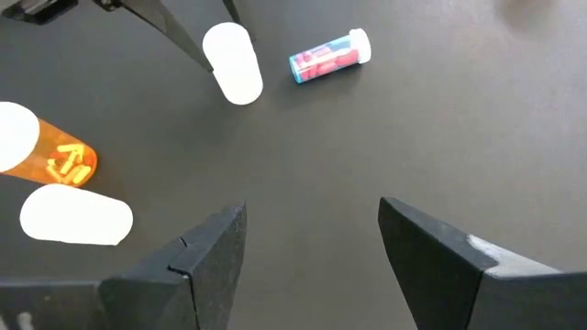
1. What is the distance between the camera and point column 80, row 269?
216 mm
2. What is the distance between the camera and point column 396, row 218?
91 mm
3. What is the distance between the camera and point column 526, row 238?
203 mm
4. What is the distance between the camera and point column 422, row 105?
239 mm
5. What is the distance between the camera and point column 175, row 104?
255 mm
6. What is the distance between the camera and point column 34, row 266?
219 mm
